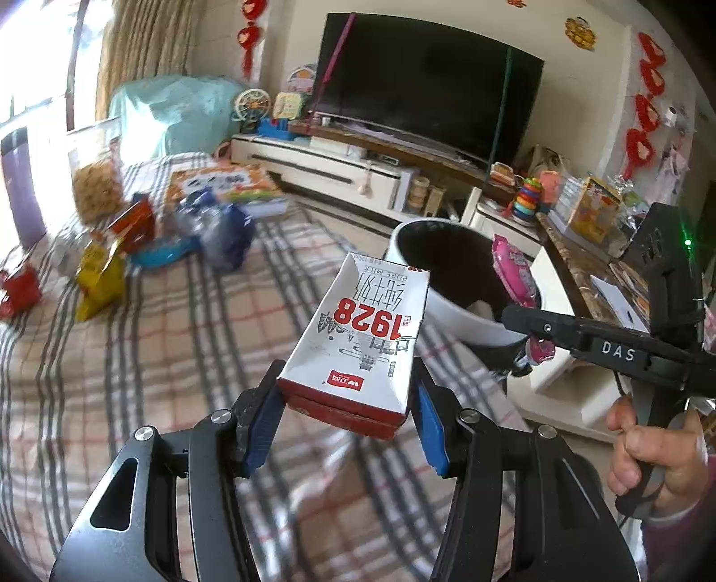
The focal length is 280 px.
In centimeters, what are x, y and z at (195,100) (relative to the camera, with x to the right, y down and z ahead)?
(-99.6, -130.0, 130.8)

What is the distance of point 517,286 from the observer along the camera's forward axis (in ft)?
0.557

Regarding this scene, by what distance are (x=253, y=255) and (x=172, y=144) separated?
5.131ft

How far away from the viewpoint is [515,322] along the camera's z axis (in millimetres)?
165

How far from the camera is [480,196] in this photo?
1195 millimetres

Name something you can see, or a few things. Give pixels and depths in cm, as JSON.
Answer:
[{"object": "flattened white milk carton", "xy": [358, 340], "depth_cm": 11.1}, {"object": "pink wrapper", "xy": [515, 273], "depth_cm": 17.2}, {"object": "plaid cloth", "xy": [179, 358], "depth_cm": 16.8}, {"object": "round white bin", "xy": [452, 313], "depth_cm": 22.6}]

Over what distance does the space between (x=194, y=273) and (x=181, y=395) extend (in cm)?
12.0

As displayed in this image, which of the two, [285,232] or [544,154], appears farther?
[544,154]

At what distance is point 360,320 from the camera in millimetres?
118

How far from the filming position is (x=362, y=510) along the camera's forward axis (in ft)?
0.400

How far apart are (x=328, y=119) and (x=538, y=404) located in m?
1.681

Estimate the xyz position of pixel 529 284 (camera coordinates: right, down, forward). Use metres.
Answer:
(0.135, -0.007, 0.169)

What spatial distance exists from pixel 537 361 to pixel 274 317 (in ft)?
0.668

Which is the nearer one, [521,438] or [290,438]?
[521,438]

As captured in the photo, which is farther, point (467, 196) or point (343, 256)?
point (467, 196)

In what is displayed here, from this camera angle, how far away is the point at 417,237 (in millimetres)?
352

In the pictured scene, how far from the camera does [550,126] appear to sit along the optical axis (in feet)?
3.286

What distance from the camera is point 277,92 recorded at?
1589 millimetres
